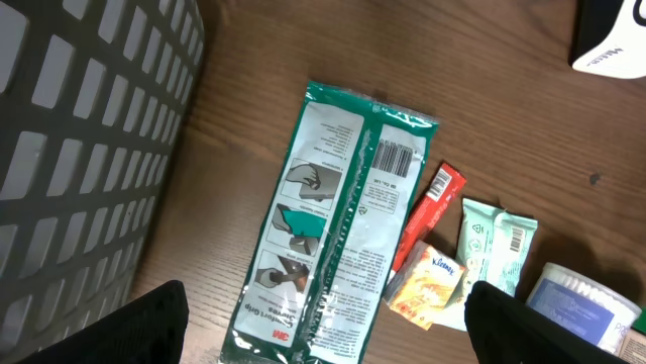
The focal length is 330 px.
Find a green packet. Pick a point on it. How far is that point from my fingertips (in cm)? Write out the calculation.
Where the fingertips would meet: at (322, 298), depth ≈ 9.5 cm
Green packet: at (357, 152), depth ≈ 32.6 cm
Ahead = object depth − fingertip depth = 32.6 − 9.5 = 23.1 cm
Right of the fingertips ≈ 3.3 cm
Down from the fingertips ≈ -6.3 cm
Distance = √(ahead² + right² + down²) = √(23.1² + 3.3² + (-6.3)²) = 24.2 cm
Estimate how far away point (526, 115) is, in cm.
36.1
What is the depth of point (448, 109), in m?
0.354
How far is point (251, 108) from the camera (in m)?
0.336
